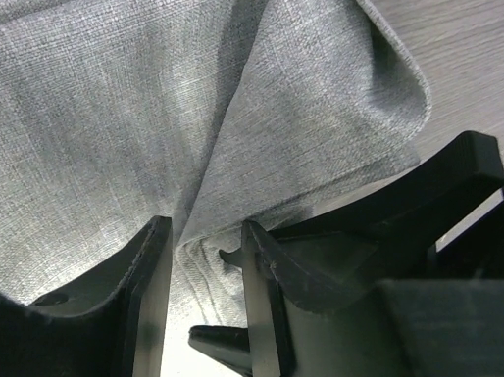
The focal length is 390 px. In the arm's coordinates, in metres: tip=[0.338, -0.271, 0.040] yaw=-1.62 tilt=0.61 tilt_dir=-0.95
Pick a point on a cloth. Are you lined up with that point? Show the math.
Cloth: at (209, 83)
Spot straight below the gripper: (179, 195)
Gap right in the image ~ 0.016 m
Gap up in the image ~ 0.046 m
Image right, in the arm's axes = (cos(yaw), sin(yaw)) = (cos(-1.62), sin(-1.62)) = (-0.049, -0.999)
Image up, in the arm's axes = (-sin(yaw), cos(yaw)) = (0.999, -0.049)
Move = gap right * image right + gap up * image up = 0.016 * (-0.049, -0.999) + 0.046 * (0.999, -0.049) = (0.045, -0.018) m
Target = tip + move = (0.338, -0.271) + (0.045, -0.018) = (0.383, -0.289) m
Length of the move = sqrt(0.045**2 + (-0.018)**2) = 0.048 m
Lined up (within 0.02 m)? 0.048 >= 0.02, so no
